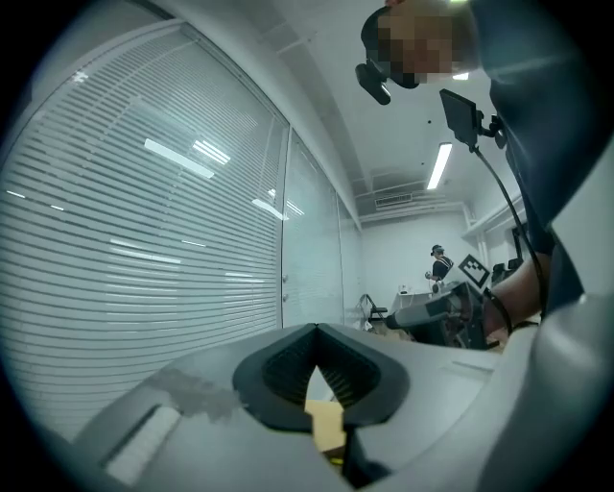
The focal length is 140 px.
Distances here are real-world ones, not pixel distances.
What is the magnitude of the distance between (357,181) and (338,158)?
96.8cm

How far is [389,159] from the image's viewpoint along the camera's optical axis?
2518 millimetres

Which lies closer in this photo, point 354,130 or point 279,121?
point 279,121

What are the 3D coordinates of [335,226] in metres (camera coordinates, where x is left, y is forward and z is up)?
(-0.327, 1.785, 0.253)

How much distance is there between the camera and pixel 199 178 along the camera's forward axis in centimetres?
43.1

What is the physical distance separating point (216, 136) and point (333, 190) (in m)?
1.68

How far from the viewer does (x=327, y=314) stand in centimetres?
123.1

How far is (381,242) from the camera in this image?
370.6 cm

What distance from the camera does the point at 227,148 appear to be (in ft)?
1.78

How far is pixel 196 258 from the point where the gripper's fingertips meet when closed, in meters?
0.48

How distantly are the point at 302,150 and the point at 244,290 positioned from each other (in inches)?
51.28

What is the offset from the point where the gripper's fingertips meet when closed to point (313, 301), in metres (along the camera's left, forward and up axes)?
(-0.022, 0.921, -0.353)

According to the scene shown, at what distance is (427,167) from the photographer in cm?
252.5

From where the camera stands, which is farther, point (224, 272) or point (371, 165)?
point (371, 165)

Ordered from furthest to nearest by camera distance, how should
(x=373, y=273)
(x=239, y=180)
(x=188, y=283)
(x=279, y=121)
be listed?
(x=373, y=273)
(x=279, y=121)
(x=239, y=180)
(x=188, y=283)

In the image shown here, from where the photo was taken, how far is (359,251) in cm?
315.4

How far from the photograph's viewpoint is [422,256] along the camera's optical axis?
10.369 ft

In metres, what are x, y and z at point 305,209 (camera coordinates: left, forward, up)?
(0.029, 1.121, 0.296)

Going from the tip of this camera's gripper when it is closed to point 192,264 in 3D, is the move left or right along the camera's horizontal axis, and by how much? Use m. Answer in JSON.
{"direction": "left", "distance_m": 0.386}

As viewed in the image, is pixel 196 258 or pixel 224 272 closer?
pixel 196 258

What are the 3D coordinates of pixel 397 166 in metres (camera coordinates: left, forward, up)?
(-1.948, 2.666, 1.759)

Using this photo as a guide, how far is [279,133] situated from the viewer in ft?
3.04

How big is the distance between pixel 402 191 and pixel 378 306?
3.07 m

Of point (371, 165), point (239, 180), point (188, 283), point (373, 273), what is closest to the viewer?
point (188, 283)

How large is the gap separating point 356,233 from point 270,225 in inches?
103.74

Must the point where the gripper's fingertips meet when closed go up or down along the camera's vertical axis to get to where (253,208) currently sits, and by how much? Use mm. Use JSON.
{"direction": "up", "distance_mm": 239}

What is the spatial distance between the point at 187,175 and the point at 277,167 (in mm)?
589
